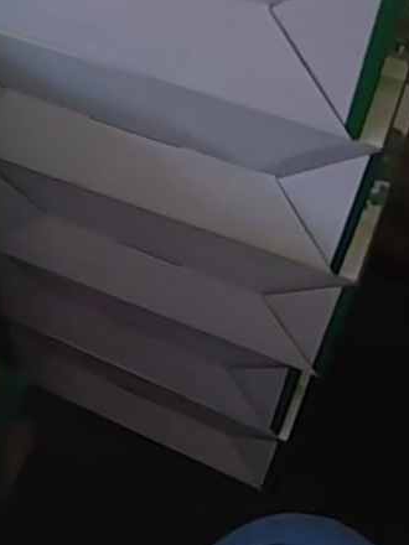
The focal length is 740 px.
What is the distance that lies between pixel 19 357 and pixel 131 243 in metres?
0.265

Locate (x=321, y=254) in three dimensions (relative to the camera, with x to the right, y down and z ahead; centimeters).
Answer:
(8.7, -1.4, 55.7)

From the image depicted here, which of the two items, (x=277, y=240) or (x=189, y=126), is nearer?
(x=189, y=126)

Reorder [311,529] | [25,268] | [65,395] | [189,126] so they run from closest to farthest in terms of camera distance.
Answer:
1. [311,529]
2. [189,126]
3. [25,268]
4. [65,395]

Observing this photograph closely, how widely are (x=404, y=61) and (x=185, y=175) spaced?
0.608ft

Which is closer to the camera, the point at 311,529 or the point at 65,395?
the point at 311,529

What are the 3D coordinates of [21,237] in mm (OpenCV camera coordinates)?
(-178, -35, 710)

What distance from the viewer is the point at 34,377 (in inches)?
34.09

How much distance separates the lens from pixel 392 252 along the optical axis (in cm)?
119.9

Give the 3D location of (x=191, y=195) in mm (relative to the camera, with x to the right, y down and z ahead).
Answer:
(-11, -63, 594)

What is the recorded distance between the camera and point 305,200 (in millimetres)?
546

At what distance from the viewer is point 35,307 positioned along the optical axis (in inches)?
30.50

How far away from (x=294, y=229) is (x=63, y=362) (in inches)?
16.41

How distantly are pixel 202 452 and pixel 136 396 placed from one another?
97 mm

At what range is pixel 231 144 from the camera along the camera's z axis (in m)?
0.517

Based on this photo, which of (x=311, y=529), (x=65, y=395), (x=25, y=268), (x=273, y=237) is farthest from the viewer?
(x=65, y=395)

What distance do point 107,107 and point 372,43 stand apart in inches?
8.33

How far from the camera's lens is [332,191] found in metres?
0.533

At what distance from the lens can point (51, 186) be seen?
65.7cm

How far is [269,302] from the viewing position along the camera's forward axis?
2.097 ft

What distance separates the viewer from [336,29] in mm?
422

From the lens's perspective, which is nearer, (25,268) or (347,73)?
(347,73)

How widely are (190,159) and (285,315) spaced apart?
0.527ft
